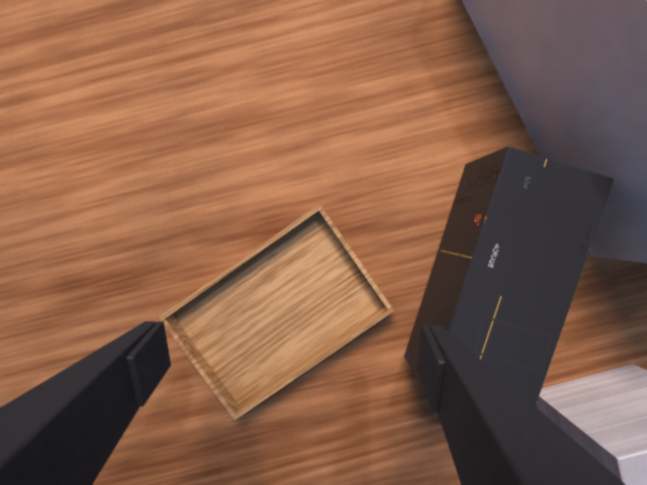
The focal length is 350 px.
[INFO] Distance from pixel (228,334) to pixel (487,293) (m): 0.119 m
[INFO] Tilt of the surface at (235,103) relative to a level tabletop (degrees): 0 deg
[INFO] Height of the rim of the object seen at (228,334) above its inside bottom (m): 0.008 m
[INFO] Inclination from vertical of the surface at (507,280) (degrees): 90 deg
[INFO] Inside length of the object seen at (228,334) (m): 0.088 m
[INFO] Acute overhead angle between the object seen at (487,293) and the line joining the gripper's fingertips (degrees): 74 deg
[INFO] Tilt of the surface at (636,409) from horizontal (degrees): 90 deg
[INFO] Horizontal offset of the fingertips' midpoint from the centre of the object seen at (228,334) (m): 0.013 m
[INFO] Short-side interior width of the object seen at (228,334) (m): 0.057 m
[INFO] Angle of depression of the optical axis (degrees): 87 deg
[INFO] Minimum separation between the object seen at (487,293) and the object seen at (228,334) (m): 0.014 m
